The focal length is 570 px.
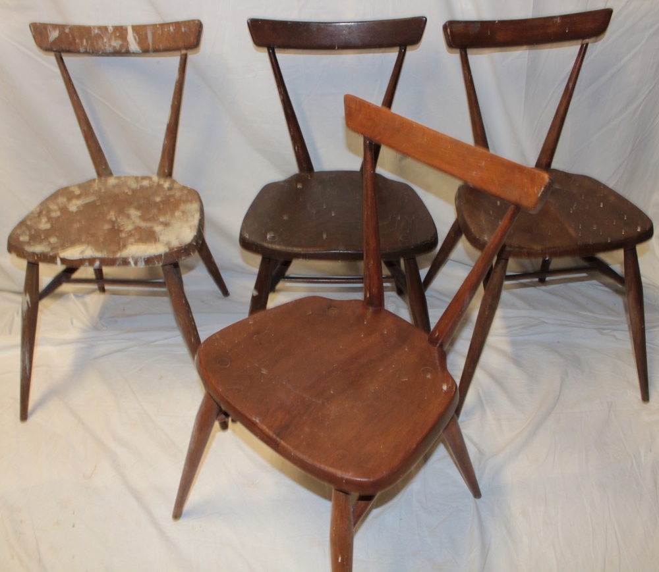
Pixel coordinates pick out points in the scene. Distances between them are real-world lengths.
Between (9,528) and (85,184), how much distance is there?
0.74 meters

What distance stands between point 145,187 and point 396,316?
674 mm

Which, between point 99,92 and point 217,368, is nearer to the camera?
point 217,368

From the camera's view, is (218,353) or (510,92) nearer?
(218,353)

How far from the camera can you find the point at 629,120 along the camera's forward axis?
4.92 feet

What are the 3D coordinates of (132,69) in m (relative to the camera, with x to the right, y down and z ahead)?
(-0.50, -0.55, 1.43)

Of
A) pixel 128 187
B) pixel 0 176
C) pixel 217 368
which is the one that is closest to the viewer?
pixel 217 368

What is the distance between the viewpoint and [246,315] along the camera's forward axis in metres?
1.57

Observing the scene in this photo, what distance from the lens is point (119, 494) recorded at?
1131mm

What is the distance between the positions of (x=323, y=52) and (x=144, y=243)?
0.67 m

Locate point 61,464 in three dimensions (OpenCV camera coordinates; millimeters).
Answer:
(-561, 374, 1185)

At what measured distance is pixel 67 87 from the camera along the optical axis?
1.32 meters

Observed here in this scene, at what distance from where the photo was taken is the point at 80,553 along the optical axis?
104 centimetres

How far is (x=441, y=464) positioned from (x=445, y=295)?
1.93 ft

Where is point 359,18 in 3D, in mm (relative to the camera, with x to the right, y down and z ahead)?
(72, -644, 1358)

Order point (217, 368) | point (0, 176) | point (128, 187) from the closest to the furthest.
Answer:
point (217, 368)
point (128, 187)
point (0, 176)

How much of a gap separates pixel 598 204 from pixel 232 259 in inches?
39.6

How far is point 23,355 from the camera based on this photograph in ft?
4.02

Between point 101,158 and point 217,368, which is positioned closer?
point 217,368

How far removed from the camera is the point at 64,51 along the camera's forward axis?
130 cm

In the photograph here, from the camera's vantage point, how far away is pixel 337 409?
83 centimetres

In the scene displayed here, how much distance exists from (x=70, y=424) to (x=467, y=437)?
0.88 m

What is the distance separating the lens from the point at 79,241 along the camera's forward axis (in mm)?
1104
